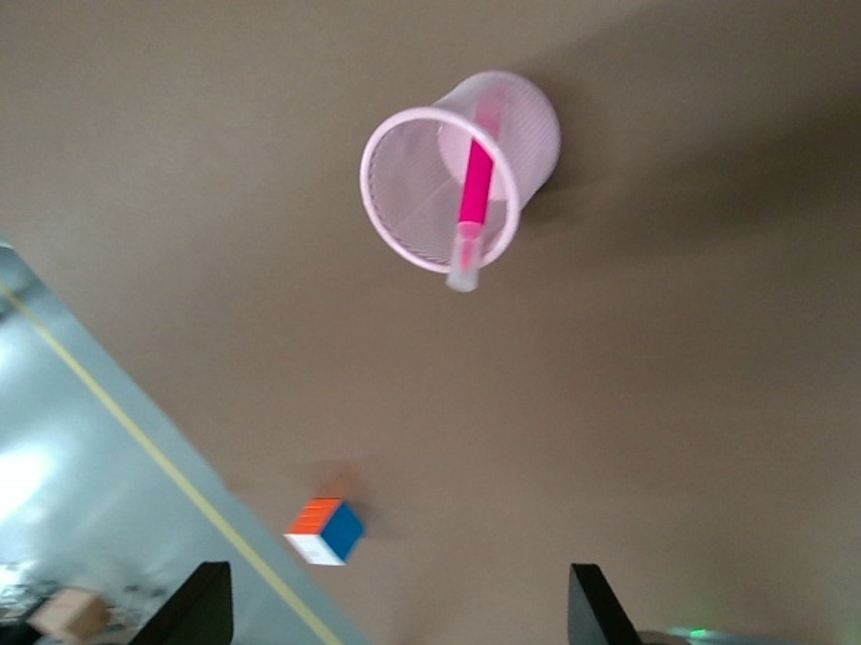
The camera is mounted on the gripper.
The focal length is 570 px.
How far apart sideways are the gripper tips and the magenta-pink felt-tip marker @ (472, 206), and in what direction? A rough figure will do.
Right 3 centimetres
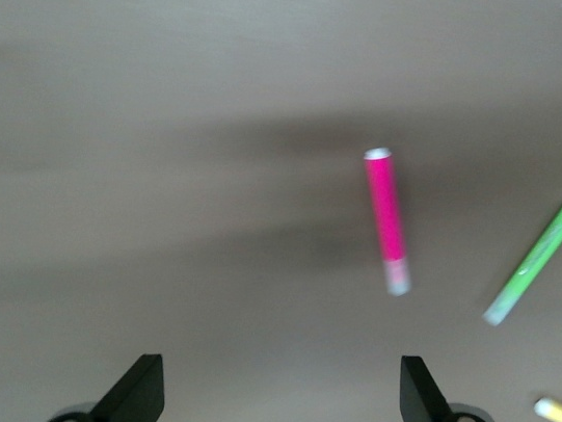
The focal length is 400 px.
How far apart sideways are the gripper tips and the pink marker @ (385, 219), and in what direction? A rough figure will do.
Right 7 centimetres
